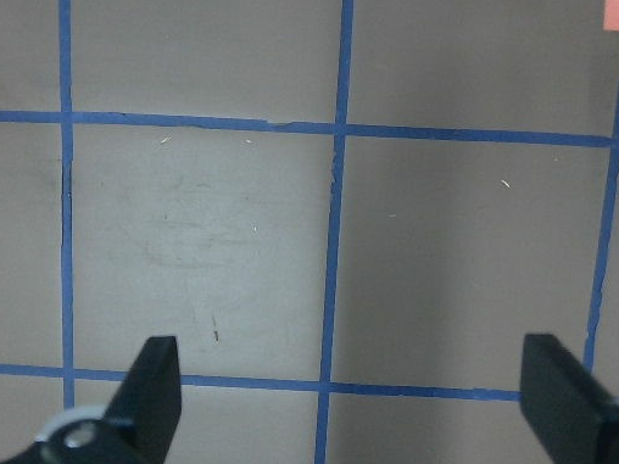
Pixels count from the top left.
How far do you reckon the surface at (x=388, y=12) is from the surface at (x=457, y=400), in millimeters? approx. 356 mm
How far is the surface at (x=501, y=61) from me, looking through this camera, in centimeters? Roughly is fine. approx. 48 cm
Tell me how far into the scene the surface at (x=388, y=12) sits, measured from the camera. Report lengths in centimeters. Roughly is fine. approx. 48 cm
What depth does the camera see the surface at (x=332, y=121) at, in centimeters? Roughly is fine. approx. 49 cm
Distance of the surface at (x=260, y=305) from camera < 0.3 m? no
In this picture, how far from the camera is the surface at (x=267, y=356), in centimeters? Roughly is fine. approx. 53 cm
